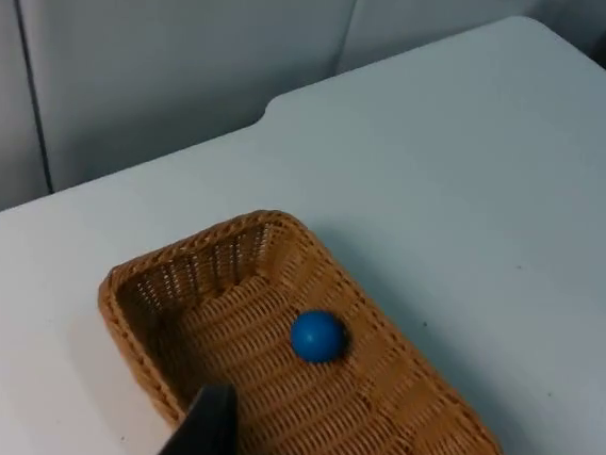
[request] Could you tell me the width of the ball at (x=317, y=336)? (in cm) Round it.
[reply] Looks like 5 centimeters.
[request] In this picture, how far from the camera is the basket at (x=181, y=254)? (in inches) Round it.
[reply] The camera is 22 inches from the basket at (x=181, y=254).
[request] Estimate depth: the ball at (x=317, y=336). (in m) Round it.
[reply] 0.54 meters or so.
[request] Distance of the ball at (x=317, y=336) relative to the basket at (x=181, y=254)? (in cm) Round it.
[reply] Around 13 centimeters.
